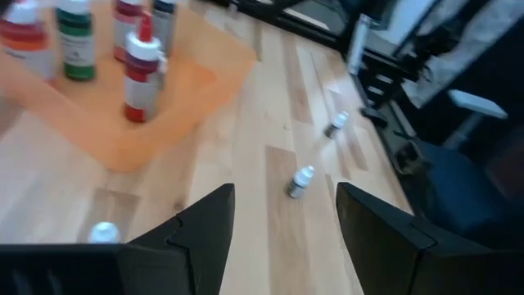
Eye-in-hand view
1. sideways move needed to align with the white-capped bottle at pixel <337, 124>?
Right by 10.8 cm.
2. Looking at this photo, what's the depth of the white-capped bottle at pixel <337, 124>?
42.8 cm.
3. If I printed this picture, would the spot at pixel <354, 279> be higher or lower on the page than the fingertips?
Lower.
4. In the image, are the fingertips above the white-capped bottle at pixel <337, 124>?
No.
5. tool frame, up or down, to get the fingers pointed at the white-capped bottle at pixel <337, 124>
Down.
